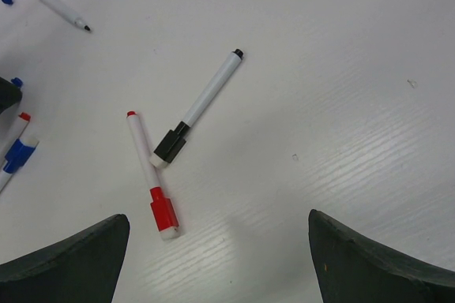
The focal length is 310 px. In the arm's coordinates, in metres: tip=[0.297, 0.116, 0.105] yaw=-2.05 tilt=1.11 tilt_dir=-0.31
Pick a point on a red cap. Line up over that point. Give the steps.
Red cap: pixel (164, 212)
Going straight down, the gripper lands at: (257, 229)
Offset right in the image ≈ -0.068 m
Offset up in the image ≈ 0.013 m
Image right, in the arm's axes = (cos(yaw), sin(yaw)) = (cos(-2.05), sin(-2.05)) = (-0.461, -0.887)
Image up, in the arm's axes = (-sin(yaw), cos(yaw)) = (0.887, -0.461)
Move = offset right × image right + offset up × image up = -0.068 × (-0.461, -0.887) + 0.013 × (0.887, -0.461) = (0.043, 0.054) m
Target = tip + move = (0.297, 0.116) + (0.043, 0.054) = (0.340, 0.170) m
Length of the move = √(0.043² + 0.054²) = 0.069 m
Already lined up (within 0.02 m)? 0.069 ≥ 0.02, so no
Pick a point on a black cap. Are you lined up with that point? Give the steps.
Black cap: pixel (172, 145)
Going straight down, the gripper lands at: (257, 229)
Offset right in the image ≈ -0.060 m
Offset up in the image ≈ 0.064 m
Image right, in the arm's axes = (cos(yaw), sin(yaw)) = (cos(-2.05), sin(-2.05)) = (-0.461, -0.887)
Image up, in the arm's axes = (-sin(yaw), cos(yaw)) = (0.887, -0.461)
Move = offset right × image right + offset up × image up = -0.060 × (-0.461, -0.887) + 0.064 × (0.887, -0.461) = (0.084, 0.024) m
Target = tip + move = (0.297, 0.116) + (0.084, 0.024) = (0.381, 0.140) m
Length of the move = √(0.084² + 0.024²) = 0.087 m
Lined up (within 0.02 m)? 0.087 ≥ 0.02, so no
